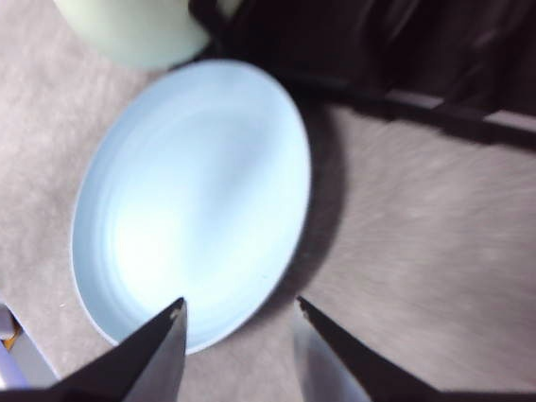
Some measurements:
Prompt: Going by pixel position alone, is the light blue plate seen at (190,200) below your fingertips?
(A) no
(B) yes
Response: A

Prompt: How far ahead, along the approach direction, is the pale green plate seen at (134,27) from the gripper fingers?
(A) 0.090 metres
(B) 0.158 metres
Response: B

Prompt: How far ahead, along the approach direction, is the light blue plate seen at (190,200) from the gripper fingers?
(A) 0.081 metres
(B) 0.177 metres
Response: B

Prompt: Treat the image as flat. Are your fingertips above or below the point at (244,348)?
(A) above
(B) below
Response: A

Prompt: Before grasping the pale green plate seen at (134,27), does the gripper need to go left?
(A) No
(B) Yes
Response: B

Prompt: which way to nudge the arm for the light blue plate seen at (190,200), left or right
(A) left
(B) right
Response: A

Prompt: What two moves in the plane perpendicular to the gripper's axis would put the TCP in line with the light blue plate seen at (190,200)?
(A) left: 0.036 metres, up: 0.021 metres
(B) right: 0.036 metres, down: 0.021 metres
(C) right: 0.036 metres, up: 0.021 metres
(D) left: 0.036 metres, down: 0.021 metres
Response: D

